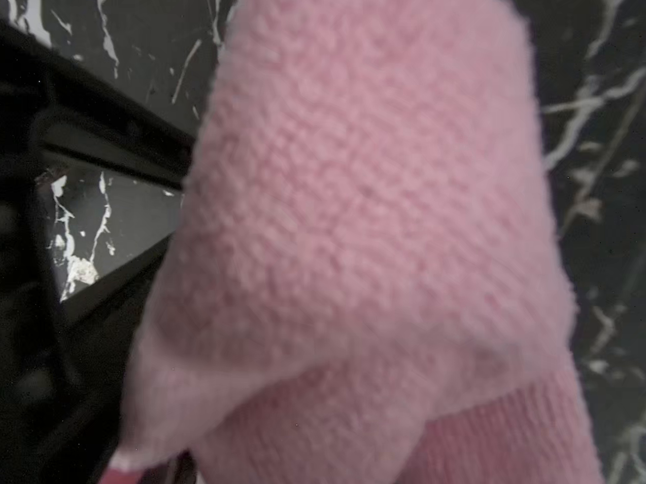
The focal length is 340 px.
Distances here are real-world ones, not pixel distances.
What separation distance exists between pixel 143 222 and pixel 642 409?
0.471 ft

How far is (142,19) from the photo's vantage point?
0.322ft

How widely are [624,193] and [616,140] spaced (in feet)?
0.036

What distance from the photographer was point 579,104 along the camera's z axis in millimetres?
83

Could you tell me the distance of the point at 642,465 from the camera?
0.312ft

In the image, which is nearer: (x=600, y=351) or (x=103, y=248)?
(x=600, y=351)

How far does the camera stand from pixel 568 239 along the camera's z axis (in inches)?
3.50

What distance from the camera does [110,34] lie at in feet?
0.331

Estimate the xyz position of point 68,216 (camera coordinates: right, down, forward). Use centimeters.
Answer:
(-10.0, -0.9, 12.0)

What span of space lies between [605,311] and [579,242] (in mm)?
16

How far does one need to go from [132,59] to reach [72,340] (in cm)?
8.8

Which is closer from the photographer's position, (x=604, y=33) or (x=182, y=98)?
(x=604, y=33)

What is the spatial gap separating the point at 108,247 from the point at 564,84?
0.467ft

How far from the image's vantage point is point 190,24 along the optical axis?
0.095 metres

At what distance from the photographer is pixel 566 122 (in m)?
0.084

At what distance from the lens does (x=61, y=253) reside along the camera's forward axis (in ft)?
0.411

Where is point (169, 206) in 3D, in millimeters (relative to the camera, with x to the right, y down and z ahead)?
(-53, -11, 110)

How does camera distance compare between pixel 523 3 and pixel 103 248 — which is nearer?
pixel 523 3

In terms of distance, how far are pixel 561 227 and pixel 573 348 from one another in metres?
0.028

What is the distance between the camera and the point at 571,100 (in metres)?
0.083

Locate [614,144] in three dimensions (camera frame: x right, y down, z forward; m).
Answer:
(0.061, -0.020, 0.083)
